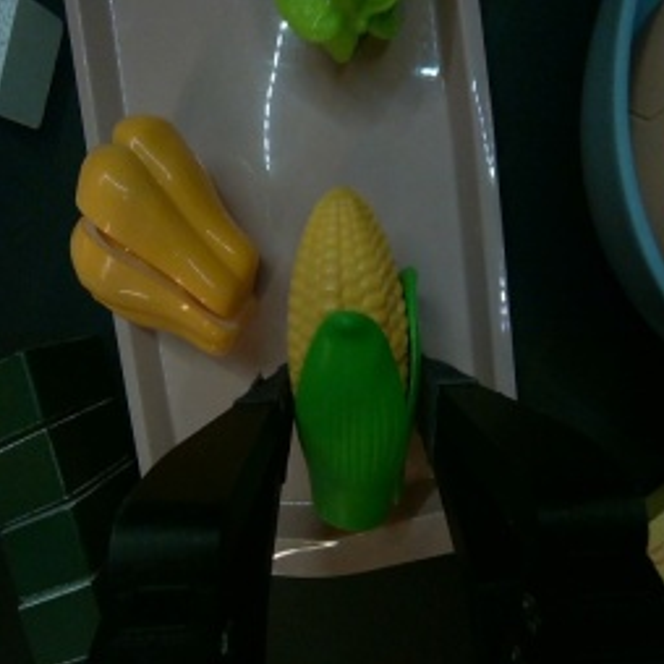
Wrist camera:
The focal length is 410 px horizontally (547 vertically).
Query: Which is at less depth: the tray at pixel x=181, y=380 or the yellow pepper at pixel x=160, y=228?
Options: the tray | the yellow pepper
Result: the yellow pepper
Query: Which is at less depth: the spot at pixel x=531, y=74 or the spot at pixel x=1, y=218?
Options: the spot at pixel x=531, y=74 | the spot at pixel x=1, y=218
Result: the spot at pixel x=531, y=74
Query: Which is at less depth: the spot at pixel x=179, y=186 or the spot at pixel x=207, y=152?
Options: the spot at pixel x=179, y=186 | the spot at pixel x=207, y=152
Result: the spot at pixel x=179, y=186
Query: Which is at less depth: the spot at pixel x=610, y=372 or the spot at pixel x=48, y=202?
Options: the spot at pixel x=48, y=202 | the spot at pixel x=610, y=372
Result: the spot at pixel x=610, y=372
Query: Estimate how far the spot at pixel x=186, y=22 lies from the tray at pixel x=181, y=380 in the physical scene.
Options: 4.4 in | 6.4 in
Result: 4.4 in
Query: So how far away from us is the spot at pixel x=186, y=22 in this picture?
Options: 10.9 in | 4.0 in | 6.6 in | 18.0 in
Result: 6.6 in
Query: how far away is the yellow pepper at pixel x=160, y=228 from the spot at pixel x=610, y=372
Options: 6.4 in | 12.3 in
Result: 6.4 in
